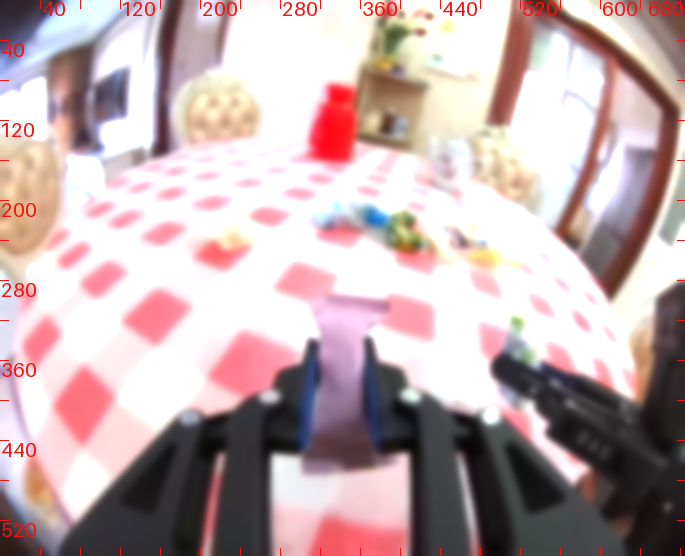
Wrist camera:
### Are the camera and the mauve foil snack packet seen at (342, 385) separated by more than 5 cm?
Yes

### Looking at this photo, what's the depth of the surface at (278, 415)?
7.4 cm

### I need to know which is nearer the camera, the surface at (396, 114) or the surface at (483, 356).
The surface at (483, 356)

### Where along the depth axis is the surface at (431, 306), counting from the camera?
28.2 cm

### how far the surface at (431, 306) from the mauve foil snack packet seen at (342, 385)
20.8 cm

